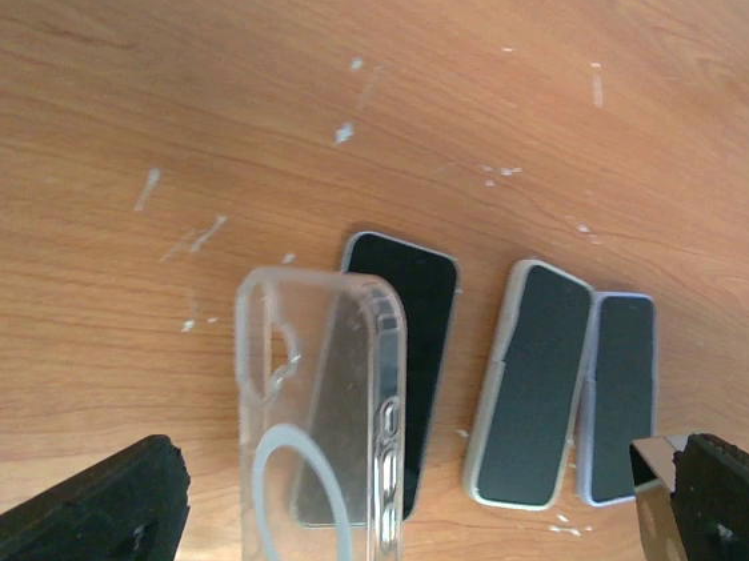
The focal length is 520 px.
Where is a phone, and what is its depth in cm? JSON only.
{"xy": [523, 431], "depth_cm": 32.1}
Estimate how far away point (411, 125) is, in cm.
29.1
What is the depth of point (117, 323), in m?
0.209
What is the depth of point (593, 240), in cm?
38.1
